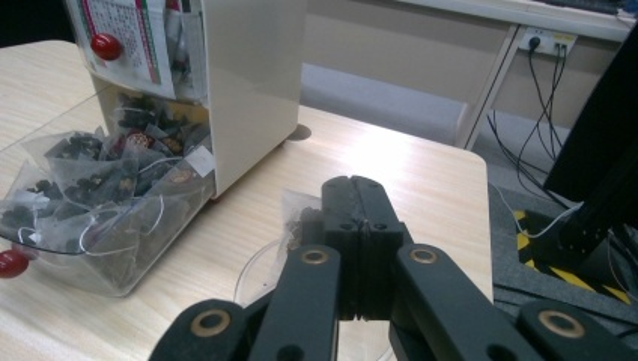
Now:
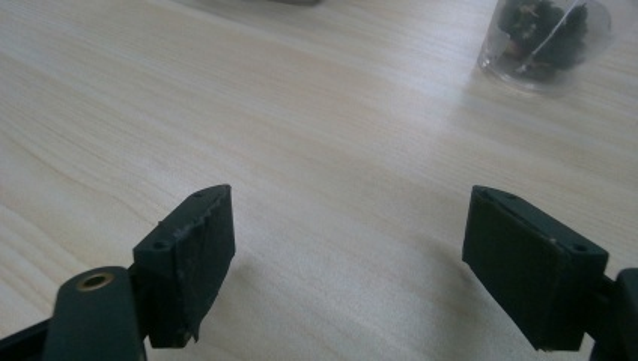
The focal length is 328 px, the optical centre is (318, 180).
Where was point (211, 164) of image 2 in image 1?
out of view
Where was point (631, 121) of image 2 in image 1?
out of view
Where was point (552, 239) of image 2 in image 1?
on the gripper
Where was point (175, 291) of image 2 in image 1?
on the gripper
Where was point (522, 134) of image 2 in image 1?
out of view
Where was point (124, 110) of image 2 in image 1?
out of view
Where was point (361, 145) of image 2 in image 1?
out of view
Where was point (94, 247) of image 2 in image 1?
out of view
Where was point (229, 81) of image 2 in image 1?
out of view
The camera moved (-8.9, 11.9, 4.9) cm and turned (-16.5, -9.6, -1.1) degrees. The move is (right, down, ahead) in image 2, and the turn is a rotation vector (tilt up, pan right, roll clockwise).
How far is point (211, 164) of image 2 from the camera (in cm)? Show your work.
Match in image 1: out of view, so can't triangulate
Depth ≈ 13.3 cm
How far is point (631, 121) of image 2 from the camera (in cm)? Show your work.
Match in image 1: out of view, so can't triangulate
Depth ≈ 15.0 cm
